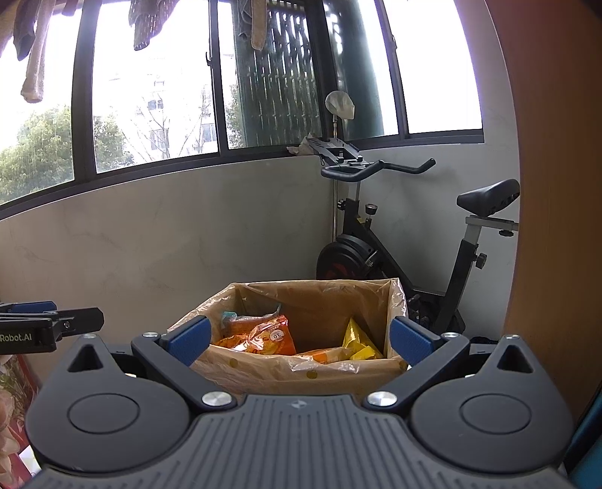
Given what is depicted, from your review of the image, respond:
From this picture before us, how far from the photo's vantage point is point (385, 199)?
1470 millimetres

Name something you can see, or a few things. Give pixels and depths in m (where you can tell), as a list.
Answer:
- cardboard box (301,376): 0.276 m
- yellow packet (359,342): 0.417 m
- brown wooden panel (557,188)
- thin plastic bag (395,297): 0.394 m
- orange packet (260,335): 0.376 m

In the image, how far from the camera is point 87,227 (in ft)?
3.162

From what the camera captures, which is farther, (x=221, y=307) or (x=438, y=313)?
(x=438, y=313)

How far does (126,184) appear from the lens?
1.050 metres

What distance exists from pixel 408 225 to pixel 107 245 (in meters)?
1.460

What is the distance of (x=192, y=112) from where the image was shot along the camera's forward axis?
1.299 meters

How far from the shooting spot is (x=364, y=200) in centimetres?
158.4

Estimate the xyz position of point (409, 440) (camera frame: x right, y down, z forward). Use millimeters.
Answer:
(21, 37, 43)

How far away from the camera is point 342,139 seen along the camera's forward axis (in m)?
1.738

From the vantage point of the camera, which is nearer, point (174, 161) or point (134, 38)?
point (134, 38)

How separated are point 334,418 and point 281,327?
0.345 m

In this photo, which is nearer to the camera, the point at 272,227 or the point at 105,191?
the point at 105,191

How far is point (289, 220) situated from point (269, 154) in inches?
16.18

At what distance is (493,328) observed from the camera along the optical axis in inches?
40.74

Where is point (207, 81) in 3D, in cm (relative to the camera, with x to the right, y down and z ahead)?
(-52.0, -95.4, 129.7)

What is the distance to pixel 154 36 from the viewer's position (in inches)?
29.52

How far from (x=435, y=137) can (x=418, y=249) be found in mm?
588
